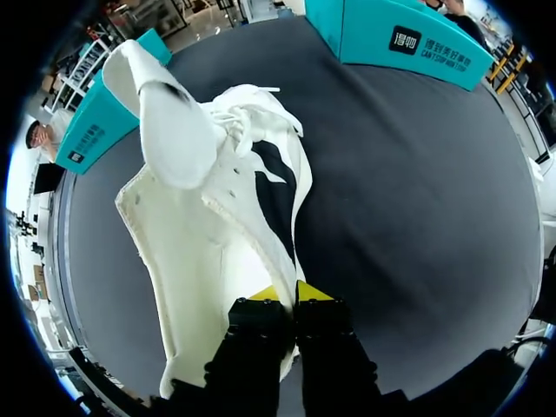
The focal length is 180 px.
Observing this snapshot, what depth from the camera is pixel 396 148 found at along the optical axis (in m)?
0.18

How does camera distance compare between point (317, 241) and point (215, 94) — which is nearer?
point (317, 241)

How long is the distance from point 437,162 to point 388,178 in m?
0.09

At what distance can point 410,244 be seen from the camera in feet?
0.54

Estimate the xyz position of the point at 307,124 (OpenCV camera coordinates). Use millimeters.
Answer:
(18, -105, 197)

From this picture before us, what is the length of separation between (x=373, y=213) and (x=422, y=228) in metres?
0.06

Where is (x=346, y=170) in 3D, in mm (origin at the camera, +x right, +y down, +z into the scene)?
(57, -45, 183)

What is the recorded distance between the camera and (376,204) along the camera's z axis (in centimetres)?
17.4

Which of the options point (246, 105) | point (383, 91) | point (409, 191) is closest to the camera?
point (246, 105)

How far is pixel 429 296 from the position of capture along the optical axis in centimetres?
14.9

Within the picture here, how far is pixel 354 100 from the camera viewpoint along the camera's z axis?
0.20 metres

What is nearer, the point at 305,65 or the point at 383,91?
the point at 383,91

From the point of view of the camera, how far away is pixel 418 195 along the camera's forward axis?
6.72 inches

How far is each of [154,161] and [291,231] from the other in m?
0.14

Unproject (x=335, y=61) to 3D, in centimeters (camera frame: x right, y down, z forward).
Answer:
(7.3, -25.2, 21.7)

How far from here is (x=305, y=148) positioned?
0.19m

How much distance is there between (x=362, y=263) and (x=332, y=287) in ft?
0.12

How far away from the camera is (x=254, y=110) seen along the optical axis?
146 millimetres

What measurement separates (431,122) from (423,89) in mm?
81

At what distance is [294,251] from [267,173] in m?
0.09

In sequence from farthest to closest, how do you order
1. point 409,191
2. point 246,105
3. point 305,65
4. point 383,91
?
1. point 305,65
2. point 383,91
3. point 409,191
4. point 246,105

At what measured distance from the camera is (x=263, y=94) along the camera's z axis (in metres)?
0.15

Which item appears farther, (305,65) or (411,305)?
(305,65)
